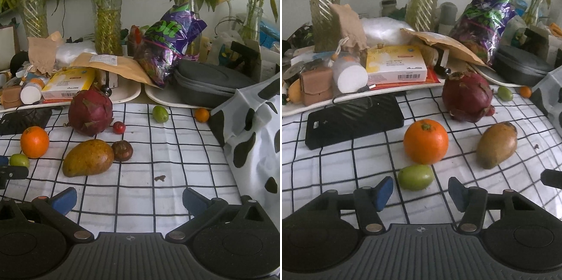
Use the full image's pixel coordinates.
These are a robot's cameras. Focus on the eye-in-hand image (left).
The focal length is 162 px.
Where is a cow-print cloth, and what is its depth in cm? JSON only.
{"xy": [265, 133], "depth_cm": 18.2}
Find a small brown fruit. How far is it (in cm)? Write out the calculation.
Pixel: (122, 150)
Endpoints: (120, 140), (125, 161)
Size in pixels = √((125 - 120)² + (161 - 140)²) = 22 px
Actual size ≈ 3.2 cm
Depth = focal length × actual size / size in pixels = 162 × 3.2 / 22 = 23.6 cm
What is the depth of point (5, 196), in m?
0.19
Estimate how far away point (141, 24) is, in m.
0.67
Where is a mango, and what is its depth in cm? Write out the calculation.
Pixel: (89, 157)
Endpoints: (84, 141), (90, 175)
Size in pixels = √((90 - 84)² + (175 - 141)²) = 35 px
Actual size ≈ 4.6 cm
Depth = focal length × actual size / size in pixels = 162 × 4.6 / 35 = 21.3 cm
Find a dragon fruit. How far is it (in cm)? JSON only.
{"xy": [90, 112], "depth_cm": 22.5}
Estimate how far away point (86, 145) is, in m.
0.21
